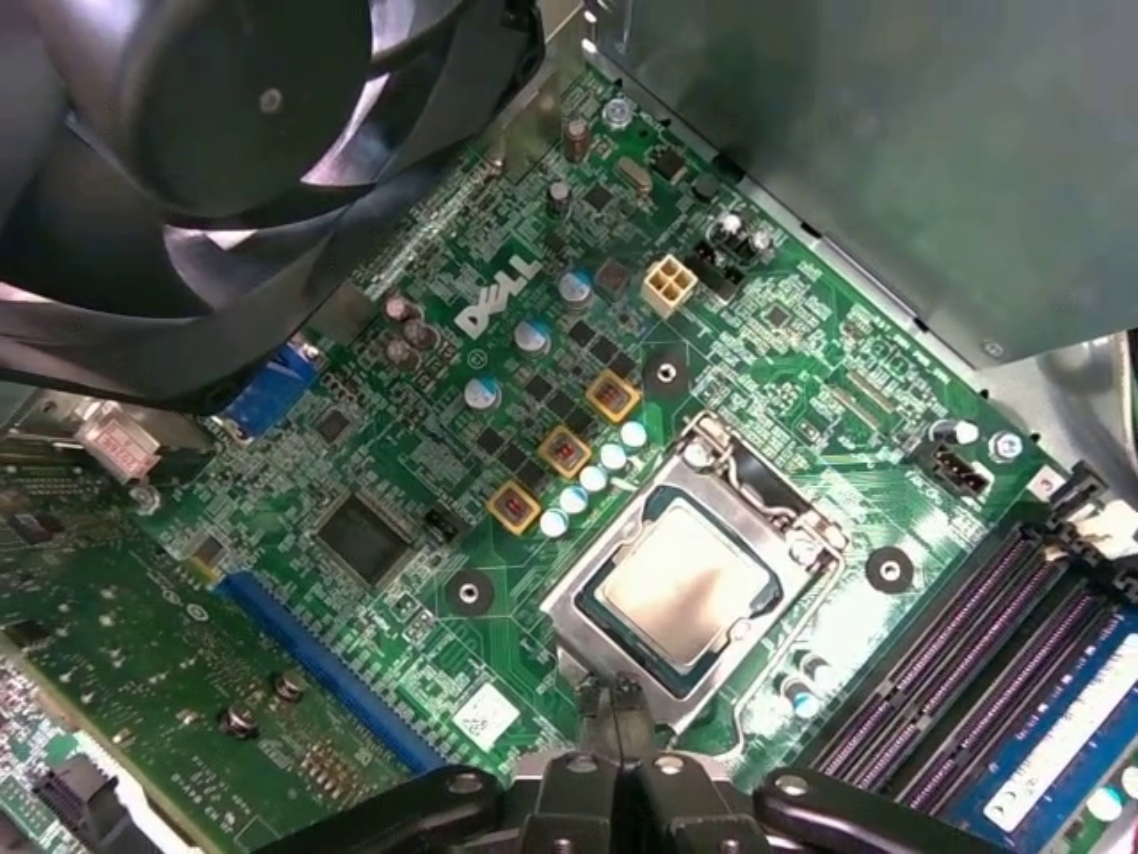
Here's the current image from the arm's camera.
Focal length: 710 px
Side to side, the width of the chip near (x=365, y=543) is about 1.5 cm.
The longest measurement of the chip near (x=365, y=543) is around 2.2 cm.
